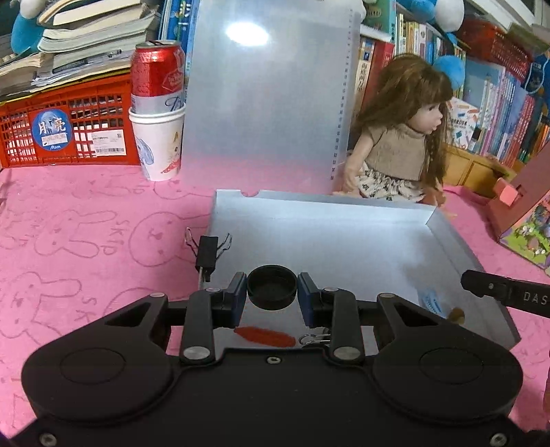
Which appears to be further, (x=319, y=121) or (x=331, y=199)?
(x=319, y=121)

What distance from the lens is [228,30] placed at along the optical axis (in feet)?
0.859

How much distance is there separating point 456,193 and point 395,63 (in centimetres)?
31.9

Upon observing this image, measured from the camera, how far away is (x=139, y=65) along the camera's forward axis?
21.3cm

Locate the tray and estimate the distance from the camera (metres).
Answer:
(447,237), 0.281 metres

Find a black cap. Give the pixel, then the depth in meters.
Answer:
(272, 291), 0.150 meters

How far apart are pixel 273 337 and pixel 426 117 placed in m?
0.318

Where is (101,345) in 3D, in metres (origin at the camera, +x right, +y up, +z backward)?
(-0.048, -0.036, -0.053)

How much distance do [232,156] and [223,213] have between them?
0.294 feet

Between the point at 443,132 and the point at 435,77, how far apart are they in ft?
0.325

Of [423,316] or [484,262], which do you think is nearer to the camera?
[423,316]

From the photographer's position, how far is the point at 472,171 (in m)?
0.427

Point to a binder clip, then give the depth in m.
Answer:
[315, 339], 0.173 m

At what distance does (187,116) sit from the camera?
0.292 m

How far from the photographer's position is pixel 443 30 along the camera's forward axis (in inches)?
12.82

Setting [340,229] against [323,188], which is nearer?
[340,229]

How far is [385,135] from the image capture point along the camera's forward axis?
32.3 cm

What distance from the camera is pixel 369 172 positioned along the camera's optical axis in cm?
36.2

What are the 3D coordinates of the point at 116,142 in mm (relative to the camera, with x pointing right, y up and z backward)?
(-237, 111, -323)

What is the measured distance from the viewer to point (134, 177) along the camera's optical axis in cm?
31.7
